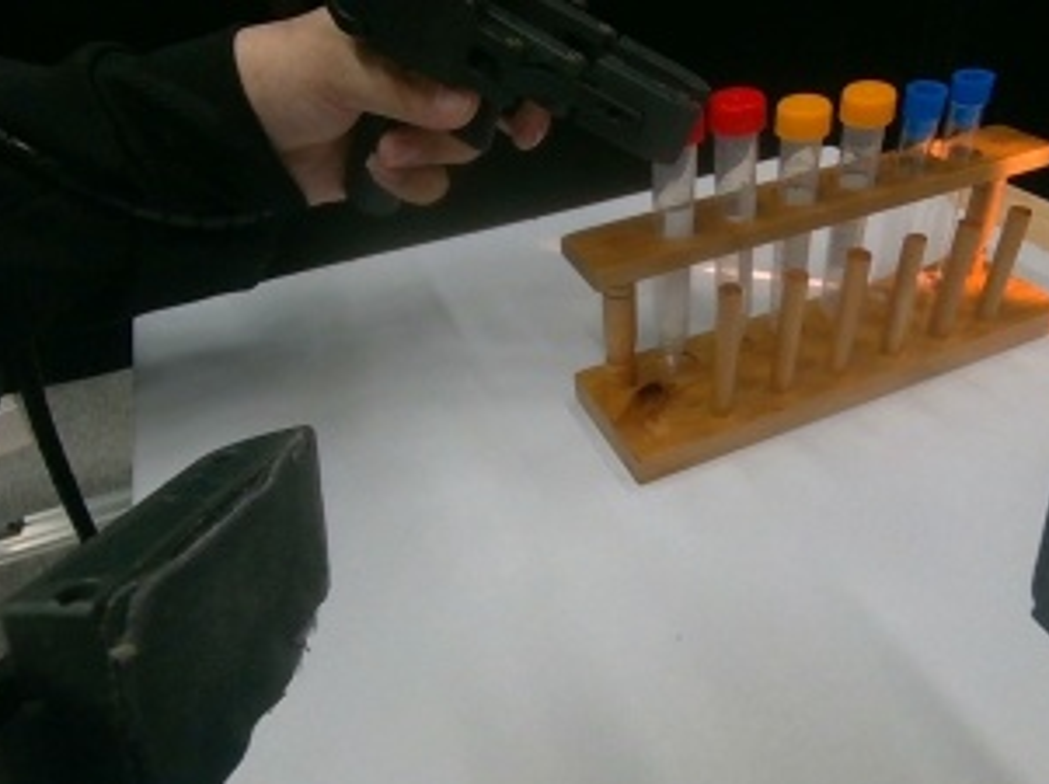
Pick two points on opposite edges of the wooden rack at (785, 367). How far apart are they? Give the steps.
Actual size ≈ 19.2 cm
Opposite edges: (604, 357), (1016, 253)
Size in the image = √((1016 − 604)² + (357 − 253)²) = 425 px
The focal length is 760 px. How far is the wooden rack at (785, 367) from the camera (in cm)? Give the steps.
Depth = focal length × actual size / size in the image = 760 × 19.2 / 425 = 34.3 cm
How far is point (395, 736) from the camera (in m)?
0.234
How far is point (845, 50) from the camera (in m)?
1.283
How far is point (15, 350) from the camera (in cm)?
31.6
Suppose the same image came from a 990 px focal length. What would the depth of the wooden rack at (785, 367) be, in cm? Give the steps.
Depth = focal length × actual size / size in the image = 990 × 19.2 / 425 = 44.7 cm
